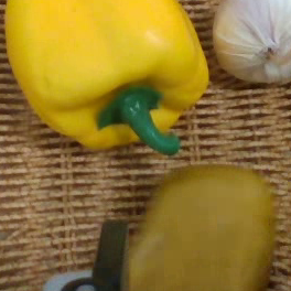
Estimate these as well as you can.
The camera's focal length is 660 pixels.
Prompt: distance from camera to the potato located at (203, 246), in inches?
Response: Approximately 10.2 inches.

Prompt: So how far away from us is the yellow bell pepper located at (98, 41) in this picture, in inches?
Response: 9.9 inches from the camera.

Prompt: If I drew a straight line from the yellow bell pepper located at (98, 41) to the potato located at (203, 246), how long would it be, in inches?
Response: The distance is about 3.5 inches.

Prompt: Work out how far pixel (266, 287) is from pixel (280, 246). Use inches.
Response: Just about 1.0 inches.

Prompt: Determine whether pixel (125, 59) or pixel (280, 246) is closer to the camera.
Response: Pixel (125, 59) is closer to the camera.

Prompt: Estimate the camera's range to the garlic bulb located at (269, 24). Use inches.
Response: It's 11.0 inches away.

